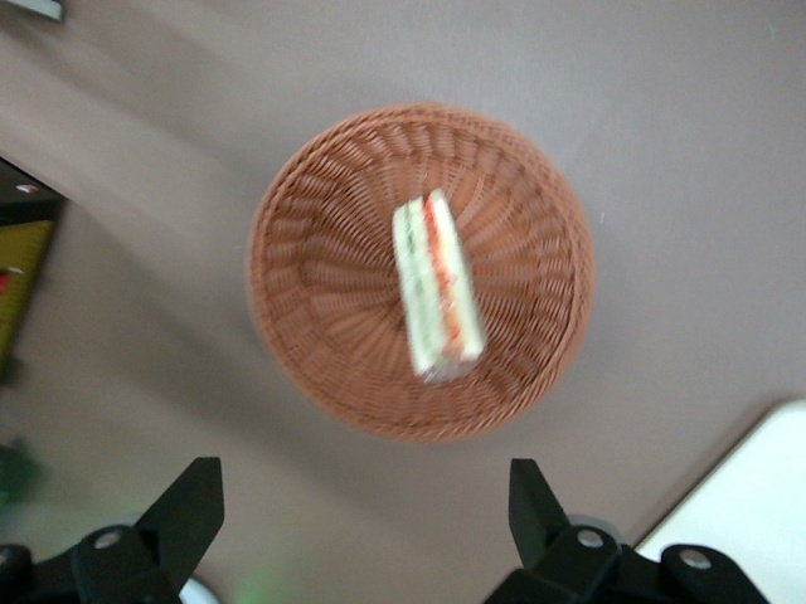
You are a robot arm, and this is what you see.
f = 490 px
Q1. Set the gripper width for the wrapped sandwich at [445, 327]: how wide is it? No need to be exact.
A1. approx. 5 cm

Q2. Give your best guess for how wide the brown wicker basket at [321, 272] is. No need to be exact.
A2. approx. 29 cm

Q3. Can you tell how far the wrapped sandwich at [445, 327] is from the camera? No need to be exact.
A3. approx. 35 cm

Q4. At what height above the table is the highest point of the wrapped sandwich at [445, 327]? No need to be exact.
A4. approx. 13 cm

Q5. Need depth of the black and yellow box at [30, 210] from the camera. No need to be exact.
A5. approx. 45 cm

